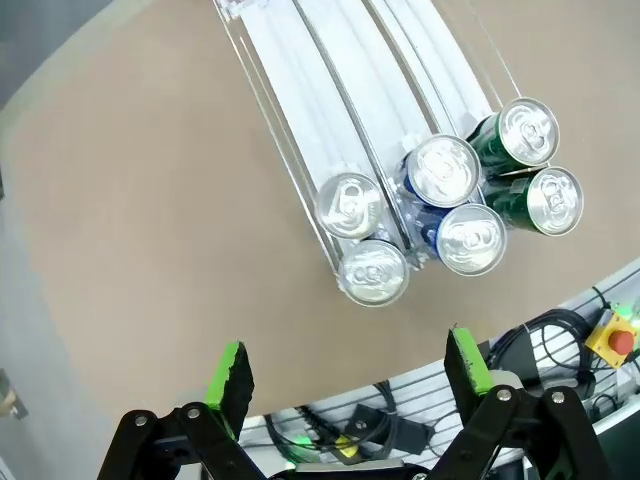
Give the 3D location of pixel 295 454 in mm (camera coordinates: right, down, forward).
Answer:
(-43, 382, 585)

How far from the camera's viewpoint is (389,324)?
0.402 meters

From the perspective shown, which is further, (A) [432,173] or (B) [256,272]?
(B) [256,272]

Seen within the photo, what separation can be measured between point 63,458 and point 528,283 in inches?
94.82

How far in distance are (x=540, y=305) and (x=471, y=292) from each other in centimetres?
9.4

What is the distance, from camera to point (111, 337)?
18.31 inches

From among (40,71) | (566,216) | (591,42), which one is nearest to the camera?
(566,216)

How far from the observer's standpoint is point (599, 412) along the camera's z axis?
0.501 m

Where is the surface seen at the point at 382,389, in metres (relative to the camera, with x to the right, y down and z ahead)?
(0.100, 0.230, 0.540)

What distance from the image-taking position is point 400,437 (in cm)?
56.5

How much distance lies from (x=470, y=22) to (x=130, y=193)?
474 mm

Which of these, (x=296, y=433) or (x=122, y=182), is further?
(x=296, y=433)

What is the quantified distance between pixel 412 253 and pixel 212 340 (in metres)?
0.268

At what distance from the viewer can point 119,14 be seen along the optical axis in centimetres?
40.2

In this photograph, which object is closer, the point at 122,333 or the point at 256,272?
the point at 256,272

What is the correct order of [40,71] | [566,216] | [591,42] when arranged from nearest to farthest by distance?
[566,216] → [591,42] → [40,71]

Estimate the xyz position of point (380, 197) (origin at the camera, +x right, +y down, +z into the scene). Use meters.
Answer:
(0.045, -0.035, 0.263)

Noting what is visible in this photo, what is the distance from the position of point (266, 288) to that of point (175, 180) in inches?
6.83

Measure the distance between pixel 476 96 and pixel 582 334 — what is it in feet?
1.492

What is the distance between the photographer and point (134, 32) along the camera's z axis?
1.319 feet

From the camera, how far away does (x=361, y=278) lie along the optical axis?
0.274m

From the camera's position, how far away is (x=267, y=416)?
58.5cm

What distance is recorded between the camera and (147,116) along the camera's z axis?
16.26 inches
